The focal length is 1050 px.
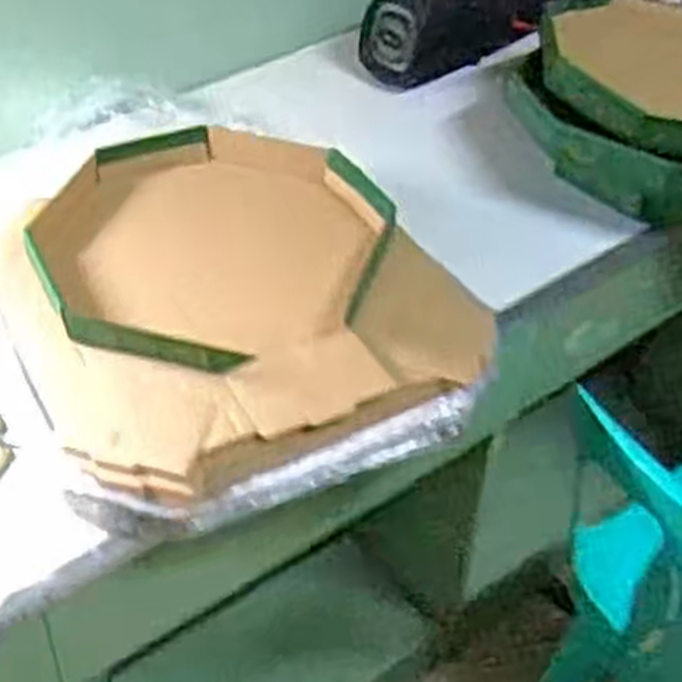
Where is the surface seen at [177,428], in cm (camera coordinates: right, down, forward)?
(-13.0, 7.0, 82.0)

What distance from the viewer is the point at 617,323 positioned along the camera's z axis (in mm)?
1247

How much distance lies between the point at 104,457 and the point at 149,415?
0.177 ft

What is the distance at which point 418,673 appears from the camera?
1.50 metres

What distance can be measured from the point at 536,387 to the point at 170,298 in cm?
49.2

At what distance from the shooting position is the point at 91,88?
1231mm

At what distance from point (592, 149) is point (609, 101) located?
5.5 centimetres

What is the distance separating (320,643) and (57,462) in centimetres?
75.7

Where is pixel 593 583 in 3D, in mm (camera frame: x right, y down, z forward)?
(273, 268, 1188)

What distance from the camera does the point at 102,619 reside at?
1338 millimetres

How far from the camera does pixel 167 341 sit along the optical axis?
2.863ft

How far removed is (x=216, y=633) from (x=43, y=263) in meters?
0.69

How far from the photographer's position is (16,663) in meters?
1.27

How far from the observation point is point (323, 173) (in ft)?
3.50

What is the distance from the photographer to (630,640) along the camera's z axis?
1150mm

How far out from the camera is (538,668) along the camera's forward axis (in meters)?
1.49

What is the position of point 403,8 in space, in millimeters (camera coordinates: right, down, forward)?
(73, -412, 1352)
